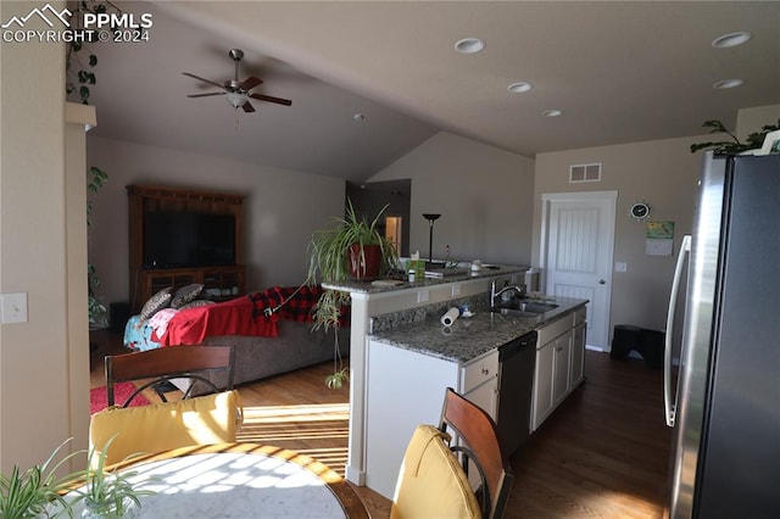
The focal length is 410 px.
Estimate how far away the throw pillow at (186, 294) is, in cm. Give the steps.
Endpoints: (169, 304), (204, 286)
Real size: about 39.4 cm
Apparent size = sqrt((204 - 169)^2 + (304 - 286)^2) = 39 px
Depth = focal length * real size / apparent size = 410 * 39.4 / 39 = 414.2 cm
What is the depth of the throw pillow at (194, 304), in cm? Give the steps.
Endpoints: (178, 309), (215, 303)
Real size: about 35.5 cm
Apparent size = sqrt((215 - 178)^2 + (309 - 303)^2) = 37 px
Depth = focal length * real size / apparent size = 410 * 35.5 / 37 = 393.4 cm
